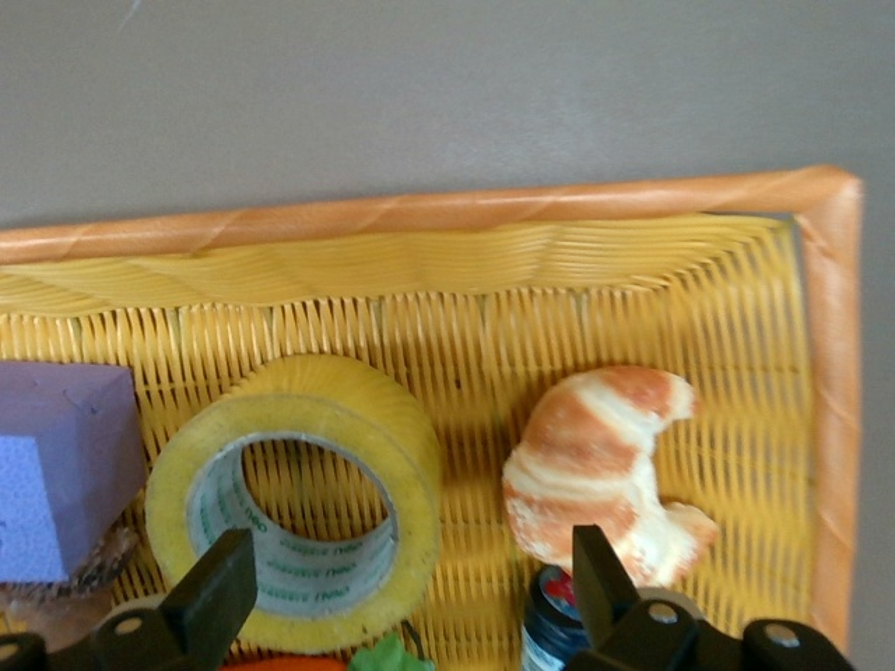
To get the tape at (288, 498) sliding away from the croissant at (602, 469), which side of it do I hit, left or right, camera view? Right
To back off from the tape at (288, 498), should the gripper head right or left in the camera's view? Right
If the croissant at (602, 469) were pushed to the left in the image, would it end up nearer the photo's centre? Yes
